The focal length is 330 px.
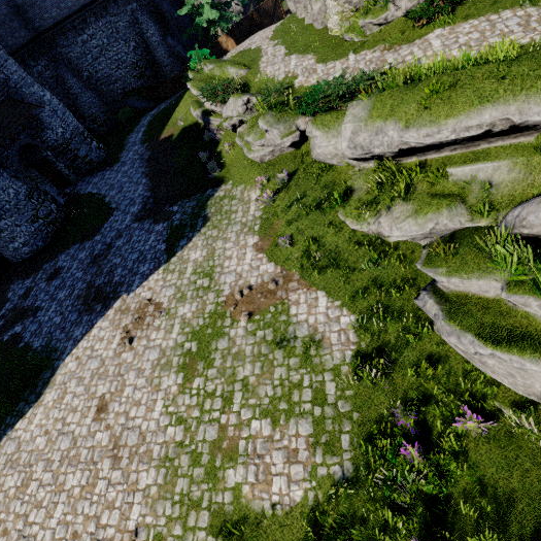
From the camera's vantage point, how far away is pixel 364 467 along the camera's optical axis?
24.7ft

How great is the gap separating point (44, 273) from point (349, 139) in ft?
60.2

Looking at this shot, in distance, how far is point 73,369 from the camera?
42.6 ft

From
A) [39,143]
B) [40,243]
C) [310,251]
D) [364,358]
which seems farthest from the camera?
[39,143]

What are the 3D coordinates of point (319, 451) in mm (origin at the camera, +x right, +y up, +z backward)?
(1209, -4432, -8014)

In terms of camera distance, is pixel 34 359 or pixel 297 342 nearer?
pixel 297 342

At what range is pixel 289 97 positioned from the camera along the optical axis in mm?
14955

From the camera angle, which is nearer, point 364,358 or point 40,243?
point 364,358

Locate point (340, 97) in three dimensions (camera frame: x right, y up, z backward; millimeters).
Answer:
(2924, 7203, -13818)

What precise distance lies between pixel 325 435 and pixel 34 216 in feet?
72.1

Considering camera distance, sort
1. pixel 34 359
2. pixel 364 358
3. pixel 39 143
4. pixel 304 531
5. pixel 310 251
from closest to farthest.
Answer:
1. pixel 304 531
2. pixel 364 358
3. pixel 310 251
4. pixel 34 359
5. pixel 39 143

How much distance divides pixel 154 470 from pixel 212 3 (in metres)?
31.9

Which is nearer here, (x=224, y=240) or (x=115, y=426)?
(x=115, y=426)

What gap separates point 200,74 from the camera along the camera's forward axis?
22.2 metres

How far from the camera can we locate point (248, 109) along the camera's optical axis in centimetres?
1716

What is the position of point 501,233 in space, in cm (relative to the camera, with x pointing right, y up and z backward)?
(541, 86, -776)

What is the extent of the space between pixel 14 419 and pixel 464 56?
65.7 feet

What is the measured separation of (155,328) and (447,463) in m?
10.2

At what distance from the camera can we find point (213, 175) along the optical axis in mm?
18408

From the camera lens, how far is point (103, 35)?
93.3ft

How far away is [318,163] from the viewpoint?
14080 mm

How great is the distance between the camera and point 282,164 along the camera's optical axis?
49.9ft

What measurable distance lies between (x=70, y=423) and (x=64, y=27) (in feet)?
103
